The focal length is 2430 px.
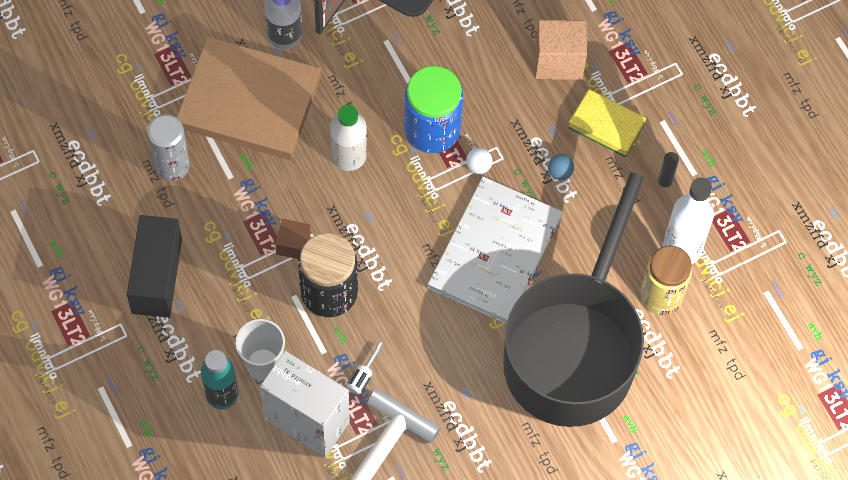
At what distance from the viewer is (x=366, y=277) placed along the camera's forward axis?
3648 mm

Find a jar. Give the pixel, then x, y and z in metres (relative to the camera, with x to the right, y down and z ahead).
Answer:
(433, 109), at (0.014, -0.193, 3.600)

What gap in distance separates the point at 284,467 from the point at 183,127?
0.56 metres

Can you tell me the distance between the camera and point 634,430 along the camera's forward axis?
3566 mm

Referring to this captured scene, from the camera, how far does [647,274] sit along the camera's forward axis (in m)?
3.55

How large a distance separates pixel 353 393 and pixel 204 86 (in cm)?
53.9

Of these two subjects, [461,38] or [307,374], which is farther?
[461,38]

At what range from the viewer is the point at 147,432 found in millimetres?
3550

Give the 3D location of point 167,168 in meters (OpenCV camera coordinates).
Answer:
(-0.385, -0.107, 3.652)

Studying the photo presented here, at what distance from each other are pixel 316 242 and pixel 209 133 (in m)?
0.31

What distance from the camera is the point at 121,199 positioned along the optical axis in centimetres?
368.8

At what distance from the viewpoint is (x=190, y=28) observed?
379.9 centimetres

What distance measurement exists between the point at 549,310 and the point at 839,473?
1.598 feet

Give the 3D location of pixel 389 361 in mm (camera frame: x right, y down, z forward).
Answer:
(-51, 180, 3599)

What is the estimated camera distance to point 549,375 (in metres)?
3.59

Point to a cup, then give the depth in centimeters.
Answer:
(260, 346), 358.8 centimeters

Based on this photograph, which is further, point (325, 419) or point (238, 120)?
point (238, 120)

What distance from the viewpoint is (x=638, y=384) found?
11.786ft
